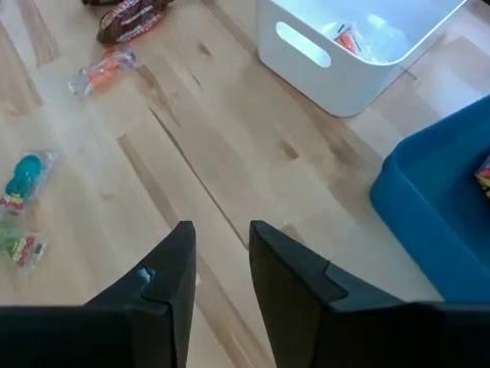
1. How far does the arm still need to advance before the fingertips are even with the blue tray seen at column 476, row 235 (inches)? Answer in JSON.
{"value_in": 5.2}
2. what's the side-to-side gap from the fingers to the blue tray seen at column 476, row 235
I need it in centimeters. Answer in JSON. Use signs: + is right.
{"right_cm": 20.6}
